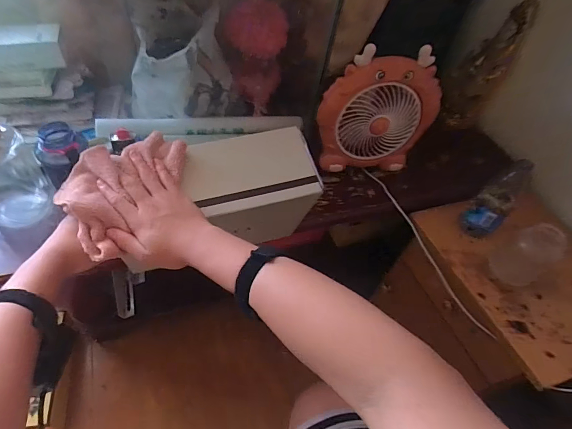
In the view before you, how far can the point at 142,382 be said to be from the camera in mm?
938

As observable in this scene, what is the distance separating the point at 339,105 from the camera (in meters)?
0.736

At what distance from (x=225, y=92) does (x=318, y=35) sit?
26.1 cm

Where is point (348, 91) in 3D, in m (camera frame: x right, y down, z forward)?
(0.120, -0.243, 0.718)

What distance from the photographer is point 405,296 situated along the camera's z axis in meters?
0.952

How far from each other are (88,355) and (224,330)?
0.399 meters

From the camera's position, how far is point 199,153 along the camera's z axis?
1.658ft

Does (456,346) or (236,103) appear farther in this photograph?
(236,103)

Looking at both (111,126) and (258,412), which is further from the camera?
(258,412)

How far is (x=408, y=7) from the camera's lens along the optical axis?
0.981 meters

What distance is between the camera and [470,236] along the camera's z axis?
786mm

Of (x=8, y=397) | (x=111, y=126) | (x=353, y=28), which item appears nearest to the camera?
(x=8, y=397)

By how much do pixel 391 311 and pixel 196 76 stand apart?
0.782m

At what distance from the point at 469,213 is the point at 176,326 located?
806 millimetres

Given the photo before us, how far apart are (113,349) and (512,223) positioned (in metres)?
1.049

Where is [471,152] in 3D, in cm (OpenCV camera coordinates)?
(44.4, -15.1, 91.3)

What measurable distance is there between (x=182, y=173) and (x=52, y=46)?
53.1 centimetres

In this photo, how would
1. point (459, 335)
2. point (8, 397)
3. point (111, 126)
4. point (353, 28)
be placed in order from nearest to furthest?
1. point (8, 397)
2. point (111, 126)
3. point (459, 335)
4. point (353, 28)

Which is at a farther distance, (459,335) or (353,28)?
(353,28)

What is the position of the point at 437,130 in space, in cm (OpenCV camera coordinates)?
(40.1, -22.5, 99.7)

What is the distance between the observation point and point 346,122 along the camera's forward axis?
77.1 cm

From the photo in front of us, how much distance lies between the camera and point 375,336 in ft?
0.921

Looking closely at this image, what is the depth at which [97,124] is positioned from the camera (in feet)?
2.333
